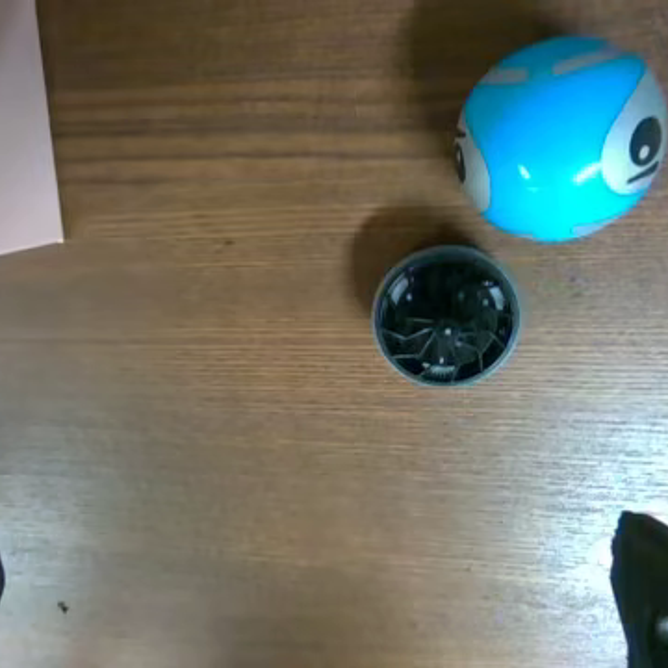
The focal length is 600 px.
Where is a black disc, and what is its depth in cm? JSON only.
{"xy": [446, 308], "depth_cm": 21.2}
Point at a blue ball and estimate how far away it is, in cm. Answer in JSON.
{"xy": [565, 123], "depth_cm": 16.3}
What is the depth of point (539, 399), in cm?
24.2
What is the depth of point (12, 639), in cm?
32.6
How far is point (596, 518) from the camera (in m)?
0.250
